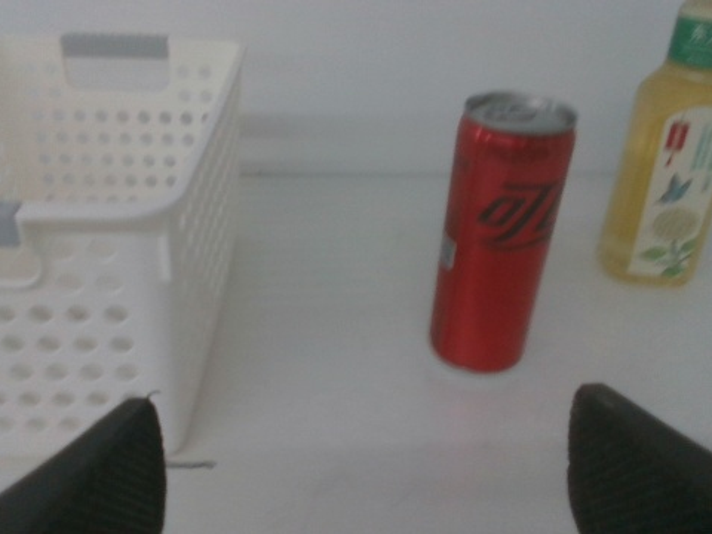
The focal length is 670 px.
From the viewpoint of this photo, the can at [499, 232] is 333 mm away.
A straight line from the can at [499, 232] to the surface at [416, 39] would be 307 mm long.
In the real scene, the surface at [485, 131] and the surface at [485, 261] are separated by 68 mm, point to point.
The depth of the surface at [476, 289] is 354 mm.
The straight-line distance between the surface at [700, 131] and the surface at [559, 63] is 215 mm.
